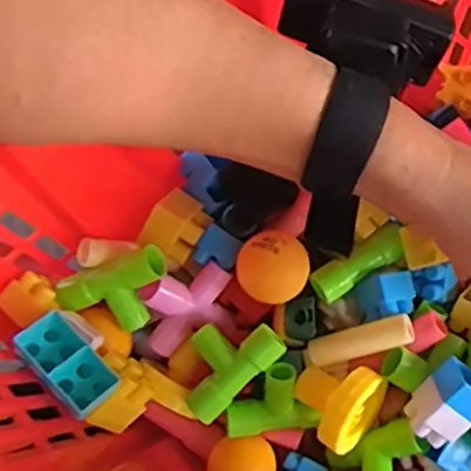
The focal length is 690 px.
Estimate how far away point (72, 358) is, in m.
0.32
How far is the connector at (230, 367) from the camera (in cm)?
36.7
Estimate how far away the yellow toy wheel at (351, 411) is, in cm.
35.3
